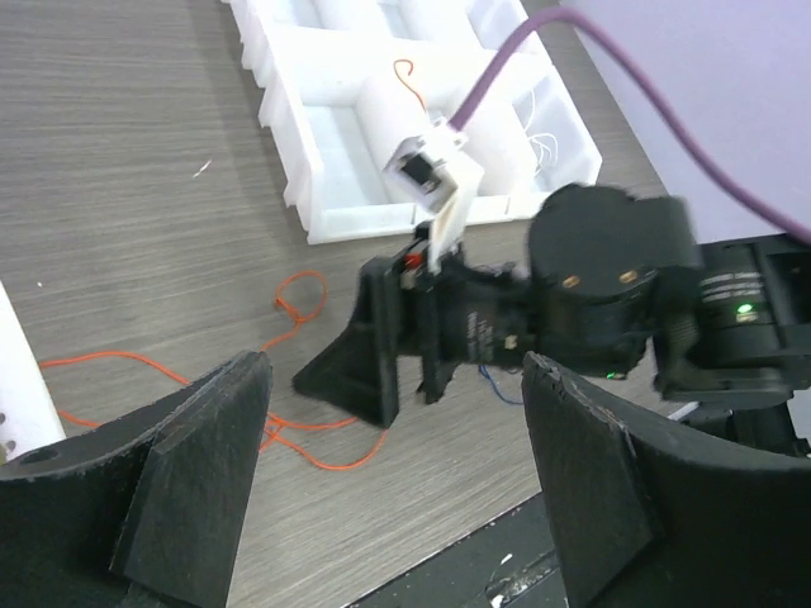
**Question:** Forward gap along the approach axis between gripper tips and the white compartment tray seen at [338, 110]?
**Answer:** 0.416 m in the pointing direction.

**Question:** which way to nudge the arm for the white compartment tray seen at [338, 110], left or right
**Answer:** Going by the photo, left.

